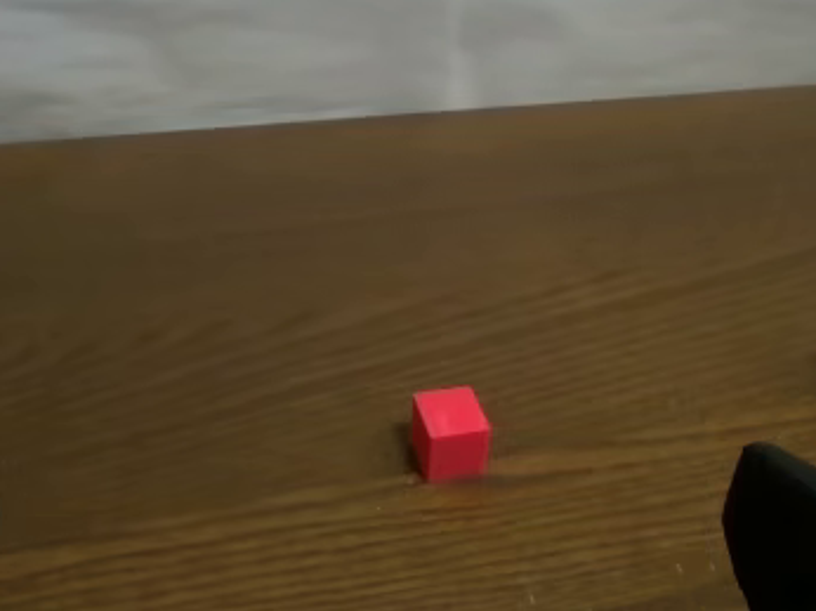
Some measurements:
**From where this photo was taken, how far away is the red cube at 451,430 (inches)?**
12.3

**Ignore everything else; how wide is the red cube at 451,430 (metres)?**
0.031

